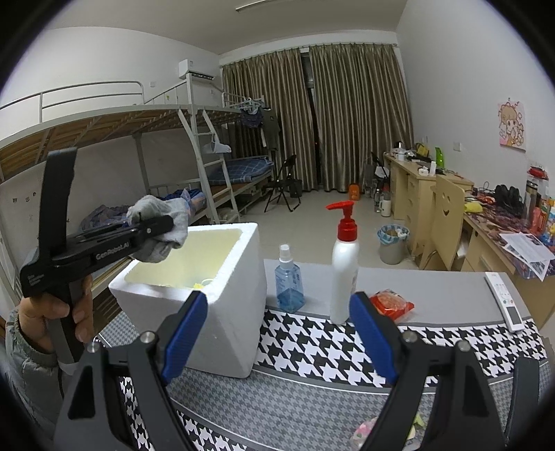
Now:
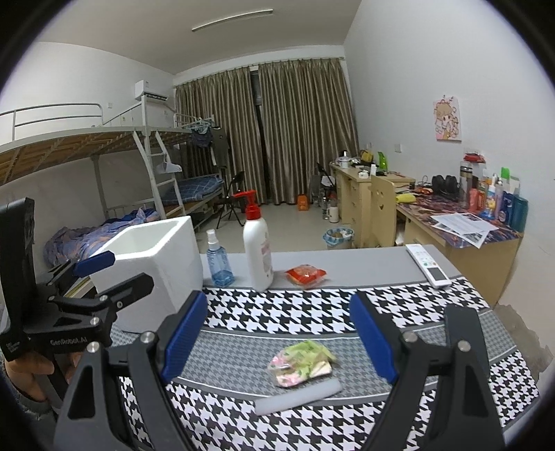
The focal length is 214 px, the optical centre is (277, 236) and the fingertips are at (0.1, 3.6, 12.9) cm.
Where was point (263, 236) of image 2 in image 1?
[356, 263]
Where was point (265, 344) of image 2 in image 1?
[345, 399]
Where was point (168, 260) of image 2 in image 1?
[233, 301]
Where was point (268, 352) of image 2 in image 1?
[349, 410]
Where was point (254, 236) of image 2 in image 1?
[348, 263]
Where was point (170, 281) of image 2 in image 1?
[234, 330]
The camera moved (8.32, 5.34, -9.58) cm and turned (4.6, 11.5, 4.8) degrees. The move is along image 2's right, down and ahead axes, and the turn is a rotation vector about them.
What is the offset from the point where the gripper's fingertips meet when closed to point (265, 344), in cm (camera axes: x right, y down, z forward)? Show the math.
In image 1: (345, 399)
Lens distortion: too large to triangulate
Depth by eye ≈ 29.7 cm
Right of the camera ≈ -2.0 cm
Down from the camera ≈ 16.5 cm
Offset = (right, down, depth) - fingertips = (-2.0, 16.5, 29.7) - (0.1, 3.6, 12.9) = (-2.1, 12.9, 16.8) cm
Between the fingers? no
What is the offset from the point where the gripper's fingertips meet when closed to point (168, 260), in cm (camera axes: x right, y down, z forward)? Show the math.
In image 1: (233, 301)
Lens distortion: large, but it has little effect on this depth
With the camera's turn undone = (233, 301) rotated by (-4.6, -11.5, -4.8) degrees = (191, 331)
Disparity in y = 331 - 260 = 71 px
Pixels from centre = 331 - 236 = 95 px
Depth = (focal length · move down - pixels from centre · move ahead) / disparity = (214 · 5.34 - 95 · (-9.58)) / 71 = (1142.76 - (-910.1)) / 71 = 2052.86 / 71 = 28.9 cm
Right of the camera ≈ -16.5 cm
Down from the camera ≈ 3.6 cm
Offset = (right, down, depth) - fingertips = (-16.5, 3.6, 28.9) - (0.1, 3.6, 12.9) = (-16.6, 0.0, 16.0) cm
Between the fingers? no
